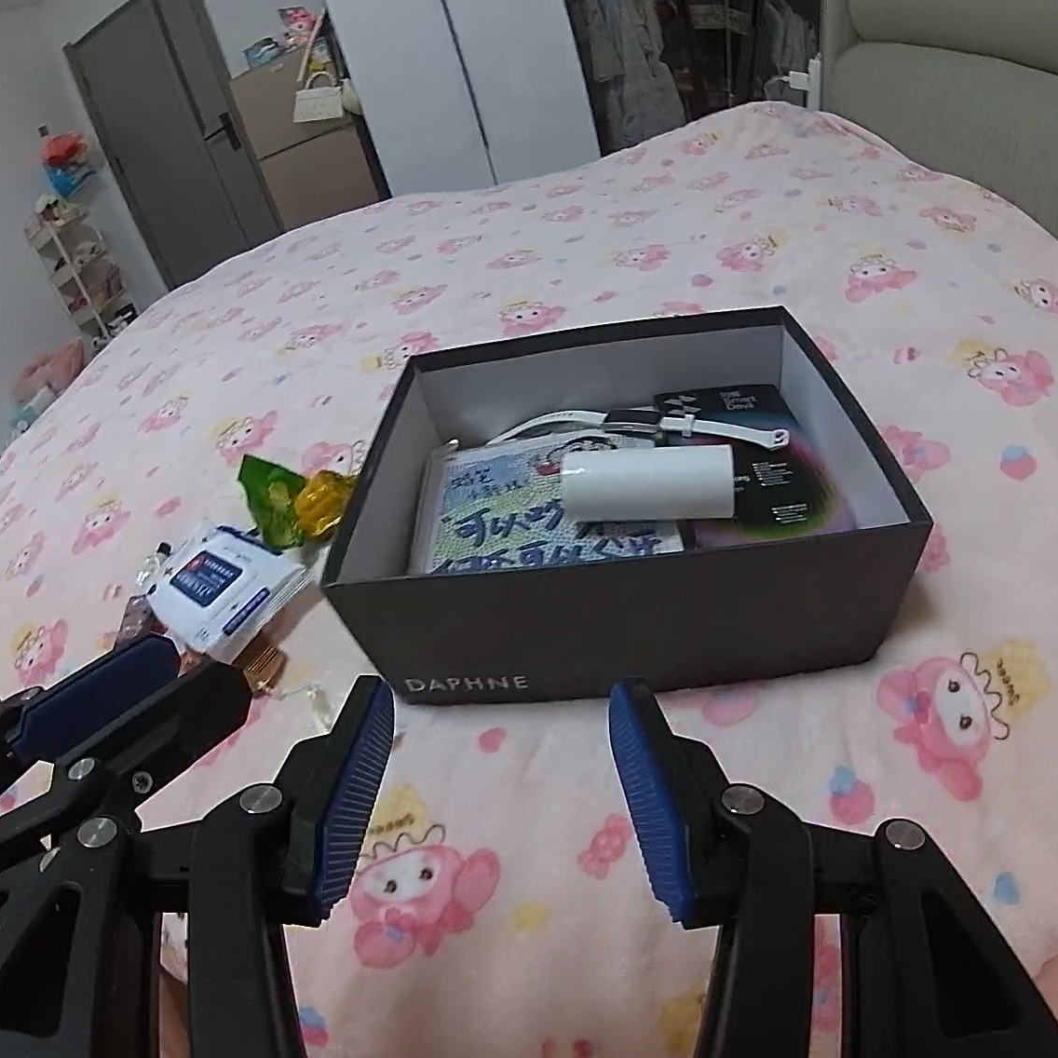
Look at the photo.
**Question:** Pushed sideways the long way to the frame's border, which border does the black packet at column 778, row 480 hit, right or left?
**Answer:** Left.

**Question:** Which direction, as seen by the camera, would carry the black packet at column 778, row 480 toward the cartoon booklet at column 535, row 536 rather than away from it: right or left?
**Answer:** Left.

